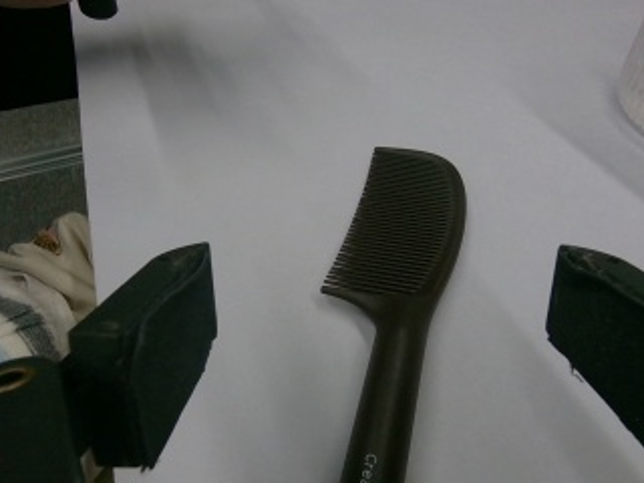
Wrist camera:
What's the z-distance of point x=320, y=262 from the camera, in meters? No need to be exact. 0.20 m
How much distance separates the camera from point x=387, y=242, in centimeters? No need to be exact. 20 cm
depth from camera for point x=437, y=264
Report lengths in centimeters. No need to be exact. 18 cm
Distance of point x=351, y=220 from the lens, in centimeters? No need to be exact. 21 cm
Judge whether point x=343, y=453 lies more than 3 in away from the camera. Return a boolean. True
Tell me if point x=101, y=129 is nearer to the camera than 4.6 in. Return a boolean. False
